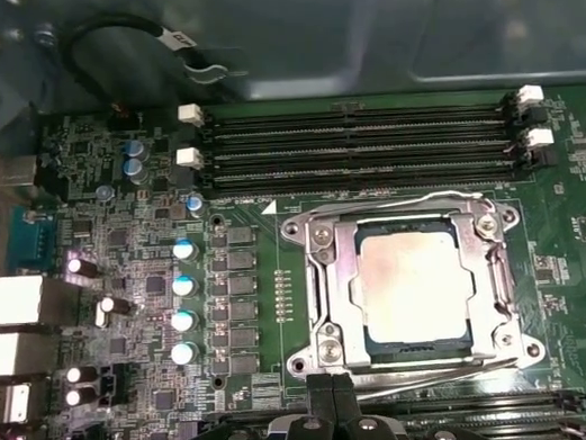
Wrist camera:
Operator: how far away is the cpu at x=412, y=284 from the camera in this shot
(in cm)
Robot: 17.7 centimetres
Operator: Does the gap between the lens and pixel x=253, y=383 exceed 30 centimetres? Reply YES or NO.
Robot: NO
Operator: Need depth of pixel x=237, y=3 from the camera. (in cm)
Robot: 15.6 centimetres
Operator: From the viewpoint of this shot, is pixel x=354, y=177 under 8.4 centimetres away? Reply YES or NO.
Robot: NO
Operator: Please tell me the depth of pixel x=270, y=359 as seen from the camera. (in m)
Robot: 0.178 metres
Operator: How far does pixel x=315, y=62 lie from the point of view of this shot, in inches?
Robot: 7.4 inches
